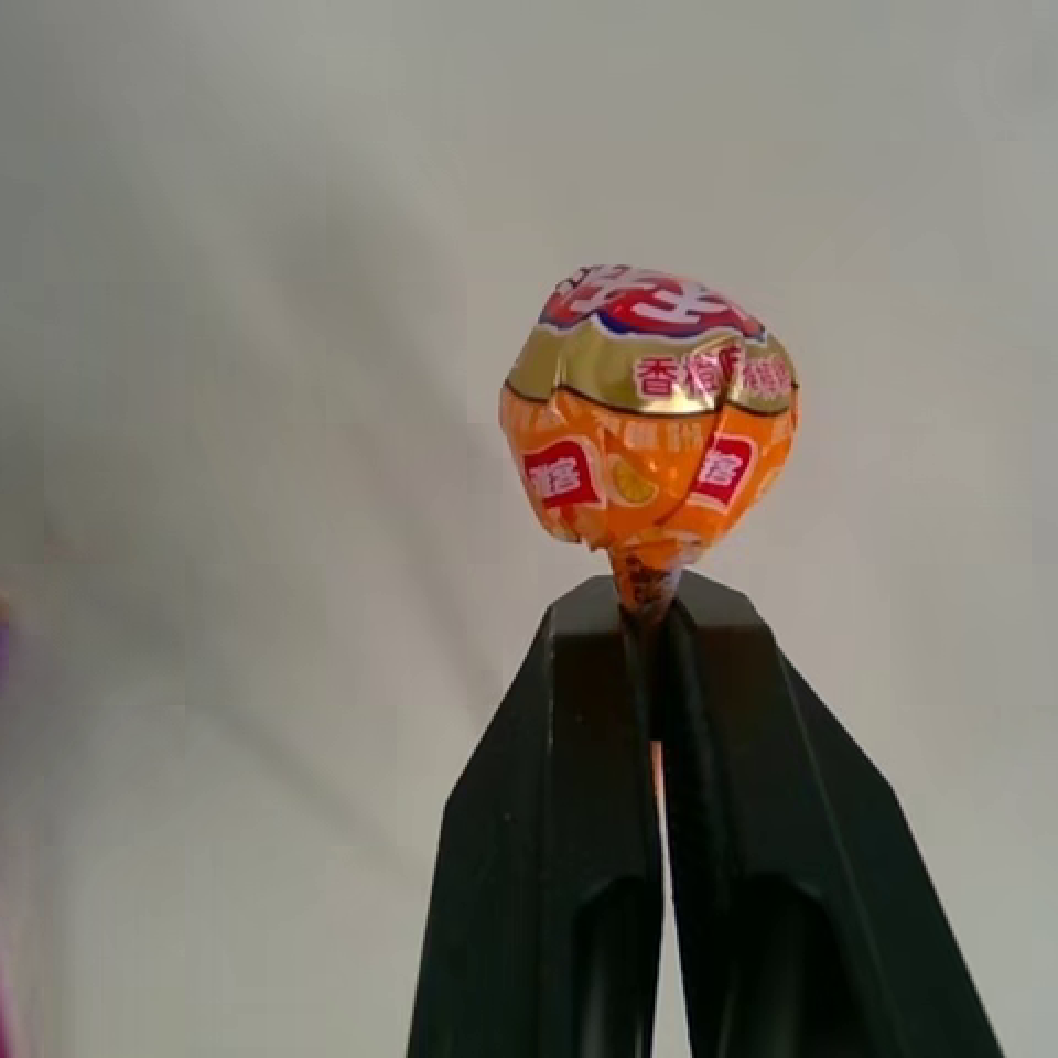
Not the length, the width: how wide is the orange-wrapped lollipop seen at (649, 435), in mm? 28 millimeters
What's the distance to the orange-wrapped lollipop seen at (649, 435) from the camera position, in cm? 7.9 centimeters
